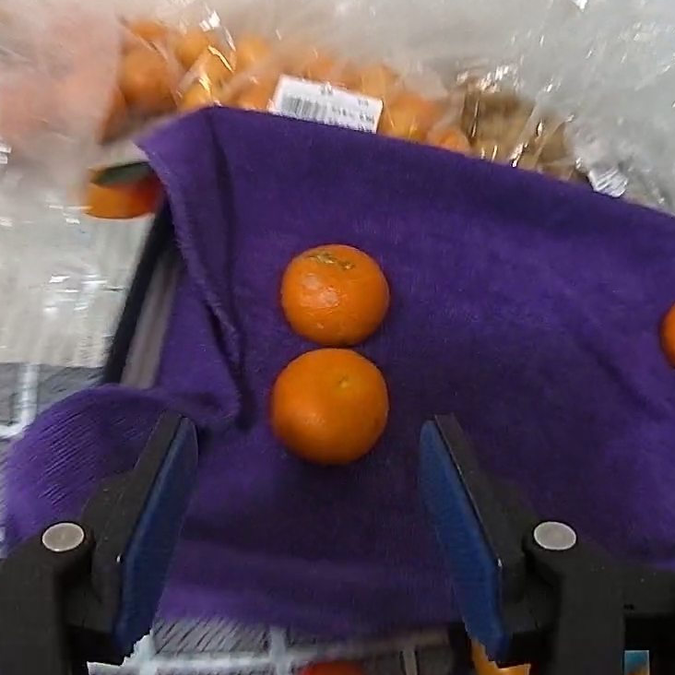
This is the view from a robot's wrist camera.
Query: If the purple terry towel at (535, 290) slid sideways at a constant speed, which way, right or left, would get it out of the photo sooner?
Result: right
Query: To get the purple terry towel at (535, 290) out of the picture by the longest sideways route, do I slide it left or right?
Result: left
